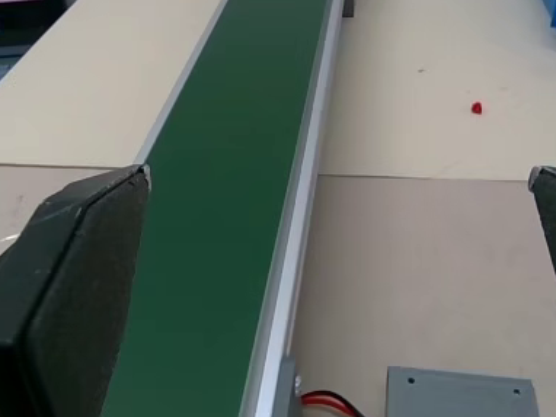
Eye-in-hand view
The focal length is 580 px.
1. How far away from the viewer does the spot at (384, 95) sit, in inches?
18.2
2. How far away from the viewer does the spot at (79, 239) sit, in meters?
0.073
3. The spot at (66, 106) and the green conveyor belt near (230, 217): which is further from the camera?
spot at (66, 106)
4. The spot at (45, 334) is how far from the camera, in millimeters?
65
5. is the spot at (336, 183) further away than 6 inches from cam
yep
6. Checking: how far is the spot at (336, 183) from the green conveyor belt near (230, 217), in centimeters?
13.3
